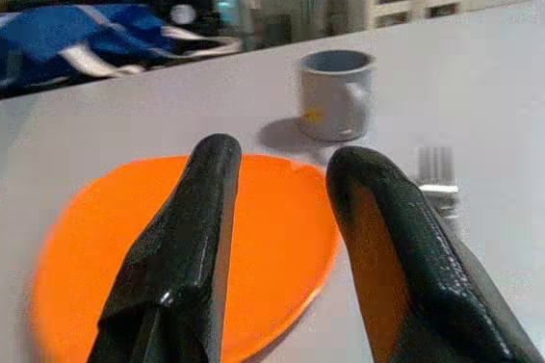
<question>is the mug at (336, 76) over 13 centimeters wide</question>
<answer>no</answer>
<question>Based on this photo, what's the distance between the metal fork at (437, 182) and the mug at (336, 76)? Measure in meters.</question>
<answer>Roughly 0.127 meters in a straight line.</answer>
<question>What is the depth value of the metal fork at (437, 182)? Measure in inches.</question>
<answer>12.8 inches from the camera.</answer>
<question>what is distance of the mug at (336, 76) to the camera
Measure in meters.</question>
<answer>It's roughly 0.364 meters from the lens.</answer>
